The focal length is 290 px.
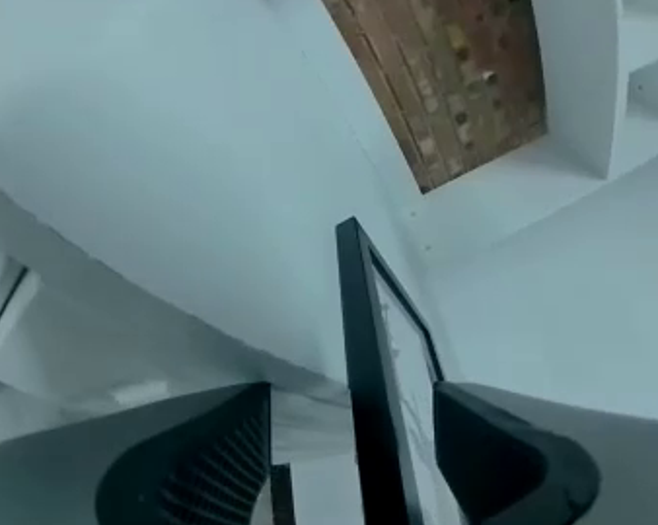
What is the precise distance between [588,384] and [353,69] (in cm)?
83.7

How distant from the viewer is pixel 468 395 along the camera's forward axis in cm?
7.4

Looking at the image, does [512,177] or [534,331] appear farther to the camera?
[512,177]

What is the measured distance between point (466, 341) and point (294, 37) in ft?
2.358

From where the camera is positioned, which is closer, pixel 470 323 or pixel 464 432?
pixel 464 432

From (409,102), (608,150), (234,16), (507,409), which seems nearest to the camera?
(507,409)

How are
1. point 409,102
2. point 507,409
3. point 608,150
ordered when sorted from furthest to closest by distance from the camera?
point 409,102 > point 608,150 > point 507,409

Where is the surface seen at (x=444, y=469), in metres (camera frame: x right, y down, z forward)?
(0.036, 0.068, 0.081)

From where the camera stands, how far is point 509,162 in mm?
705

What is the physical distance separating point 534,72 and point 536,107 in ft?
0.387

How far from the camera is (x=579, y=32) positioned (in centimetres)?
34.5

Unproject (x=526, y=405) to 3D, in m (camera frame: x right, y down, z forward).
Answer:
(0.049, 0.037, 0.061)

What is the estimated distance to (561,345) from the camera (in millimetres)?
520

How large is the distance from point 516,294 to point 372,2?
72.0 cm

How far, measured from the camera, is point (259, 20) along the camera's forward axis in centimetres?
27.9

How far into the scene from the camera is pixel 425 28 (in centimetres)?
52.9

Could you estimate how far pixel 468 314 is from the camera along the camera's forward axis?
622 millimetres

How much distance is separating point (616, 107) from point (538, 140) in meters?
0.317

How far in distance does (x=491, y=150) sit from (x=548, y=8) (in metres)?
0.465

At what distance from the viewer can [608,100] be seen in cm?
37.8

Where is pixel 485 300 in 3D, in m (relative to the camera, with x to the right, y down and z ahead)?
(0.353, 0.091, 0.613)

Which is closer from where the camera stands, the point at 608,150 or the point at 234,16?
the point at 234,16

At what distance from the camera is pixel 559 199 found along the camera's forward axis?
0.574 m
